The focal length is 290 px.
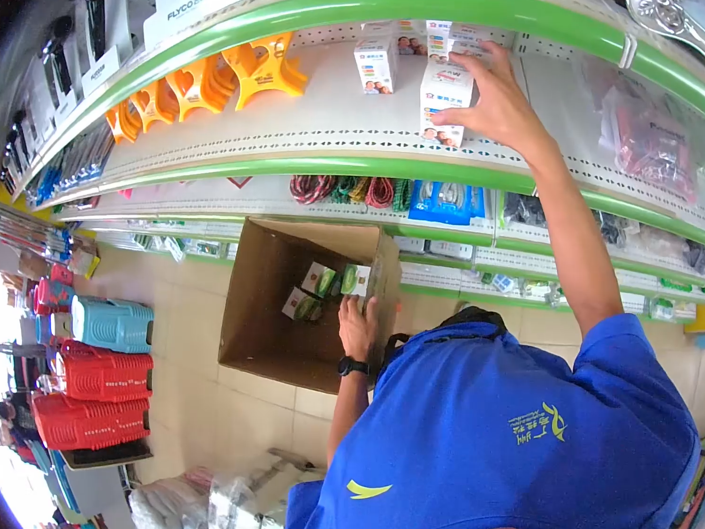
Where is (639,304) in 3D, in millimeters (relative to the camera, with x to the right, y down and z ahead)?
(1847, 241, 1169)

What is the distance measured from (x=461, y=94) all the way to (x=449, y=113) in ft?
0.105

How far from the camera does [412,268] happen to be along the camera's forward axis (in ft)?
4.740

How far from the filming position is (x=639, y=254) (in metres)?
0.580

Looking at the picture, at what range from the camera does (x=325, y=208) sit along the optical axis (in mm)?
800

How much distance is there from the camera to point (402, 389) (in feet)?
1.199

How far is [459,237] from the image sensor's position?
70.7cm

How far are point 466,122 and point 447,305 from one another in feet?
4.647

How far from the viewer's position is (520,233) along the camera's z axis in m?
0.672

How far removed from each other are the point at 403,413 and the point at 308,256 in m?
0.827

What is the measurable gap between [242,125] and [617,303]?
0.712 meters

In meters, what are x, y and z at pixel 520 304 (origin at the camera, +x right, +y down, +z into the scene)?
(0.944, 0.221, 1.429)

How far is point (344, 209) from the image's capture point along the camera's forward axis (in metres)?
0.789

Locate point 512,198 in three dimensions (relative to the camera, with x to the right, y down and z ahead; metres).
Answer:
(0.394, -0.170, 0.636)

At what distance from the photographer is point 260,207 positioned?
868mm

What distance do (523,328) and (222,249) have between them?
204.2 centimetres

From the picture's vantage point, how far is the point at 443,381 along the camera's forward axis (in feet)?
1.064
